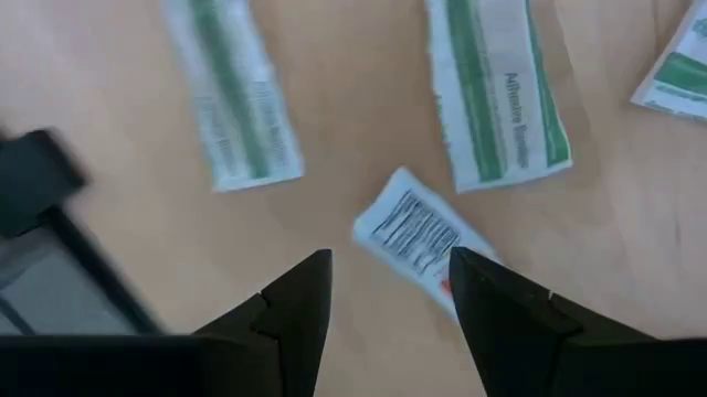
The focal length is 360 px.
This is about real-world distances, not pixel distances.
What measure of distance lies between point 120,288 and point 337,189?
0.405ft

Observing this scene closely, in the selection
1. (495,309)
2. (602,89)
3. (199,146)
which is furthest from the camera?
(199,146)

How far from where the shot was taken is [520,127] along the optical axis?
0.108m

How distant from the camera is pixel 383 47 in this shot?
10.9 cm

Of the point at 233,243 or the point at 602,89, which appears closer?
the point at 602,89

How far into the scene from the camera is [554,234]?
0.122 m

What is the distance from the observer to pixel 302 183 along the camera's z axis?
0.132 meters

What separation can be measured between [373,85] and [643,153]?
8.4 cm

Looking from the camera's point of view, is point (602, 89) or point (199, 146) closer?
point (602, 89)

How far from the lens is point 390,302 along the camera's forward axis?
5.70 inches

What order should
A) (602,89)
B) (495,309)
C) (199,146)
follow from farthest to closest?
(199,146) → (602,89) → (495,309)

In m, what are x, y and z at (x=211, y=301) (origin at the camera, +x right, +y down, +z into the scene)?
(-0.066, 0.045, 0.164)

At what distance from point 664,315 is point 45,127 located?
0.245 m

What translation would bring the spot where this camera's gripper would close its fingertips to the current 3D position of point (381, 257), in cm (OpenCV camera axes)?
(-0.1, 0.3, 2.8)

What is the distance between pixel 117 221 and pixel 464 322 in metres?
0.148

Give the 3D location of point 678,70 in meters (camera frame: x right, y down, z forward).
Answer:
(0.087, -0.036, 0.096)

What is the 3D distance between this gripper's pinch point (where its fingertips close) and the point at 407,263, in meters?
0.029

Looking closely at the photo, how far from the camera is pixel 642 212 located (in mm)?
113

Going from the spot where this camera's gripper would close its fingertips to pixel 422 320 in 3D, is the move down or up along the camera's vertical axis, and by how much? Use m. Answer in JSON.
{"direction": "down", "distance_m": 0.029}

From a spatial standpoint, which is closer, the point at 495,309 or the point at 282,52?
the point at 495,309

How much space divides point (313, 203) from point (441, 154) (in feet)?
0.162

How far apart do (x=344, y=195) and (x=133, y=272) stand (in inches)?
4.40

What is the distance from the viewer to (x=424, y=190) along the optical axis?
124 millimetres

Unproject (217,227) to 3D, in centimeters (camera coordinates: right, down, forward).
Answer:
(-5.7, 1.0, 14.7)

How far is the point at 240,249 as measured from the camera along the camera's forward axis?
14.9 centimetres

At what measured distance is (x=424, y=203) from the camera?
0.412 ft

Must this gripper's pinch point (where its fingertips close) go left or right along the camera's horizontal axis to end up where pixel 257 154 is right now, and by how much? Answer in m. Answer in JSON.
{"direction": "left", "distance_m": 0.046}
